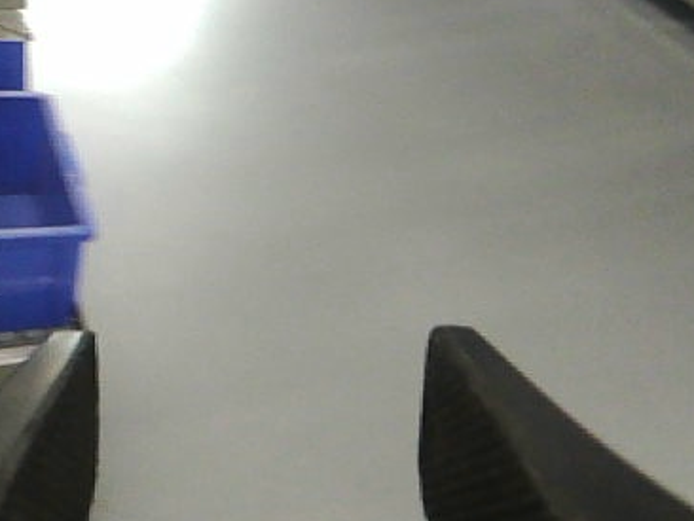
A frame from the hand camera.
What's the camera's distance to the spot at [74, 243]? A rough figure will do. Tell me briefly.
Estimated at 4 ft.

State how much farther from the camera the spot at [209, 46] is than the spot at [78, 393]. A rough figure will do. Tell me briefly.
Roughly 7 ft farther from the camera.

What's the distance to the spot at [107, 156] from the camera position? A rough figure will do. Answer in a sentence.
Its depth is about 6 ft.

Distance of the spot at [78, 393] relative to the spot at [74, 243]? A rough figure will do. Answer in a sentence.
That's roughly 4 ft.

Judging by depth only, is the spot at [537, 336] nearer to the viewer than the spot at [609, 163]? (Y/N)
Y

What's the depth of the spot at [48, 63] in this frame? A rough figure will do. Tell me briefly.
Estimated at 7 ft.

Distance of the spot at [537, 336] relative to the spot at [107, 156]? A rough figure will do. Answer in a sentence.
I'd say 3 ft.

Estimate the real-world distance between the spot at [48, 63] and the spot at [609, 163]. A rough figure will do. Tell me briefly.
Around 4 ft, point to point.

